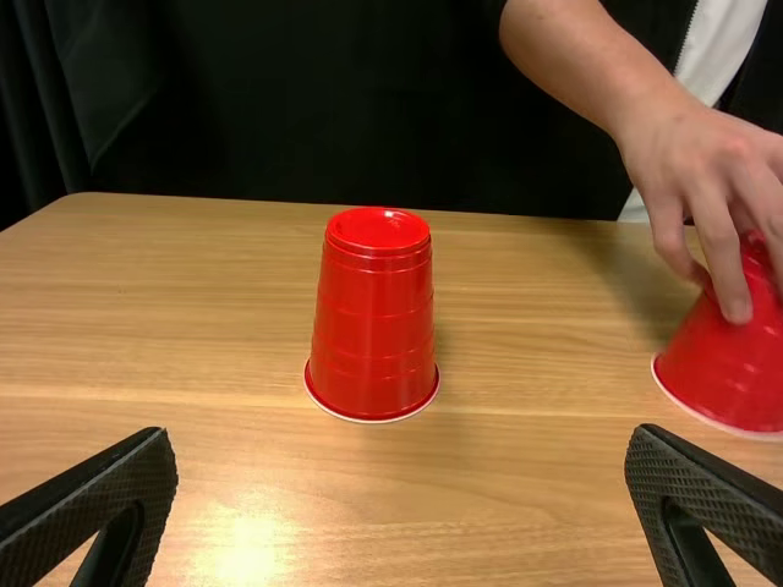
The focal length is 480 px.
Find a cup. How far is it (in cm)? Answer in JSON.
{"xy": [371, 372], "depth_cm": 28.7}
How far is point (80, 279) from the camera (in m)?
0.42
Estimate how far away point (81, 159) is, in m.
0.67
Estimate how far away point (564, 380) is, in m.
0.34
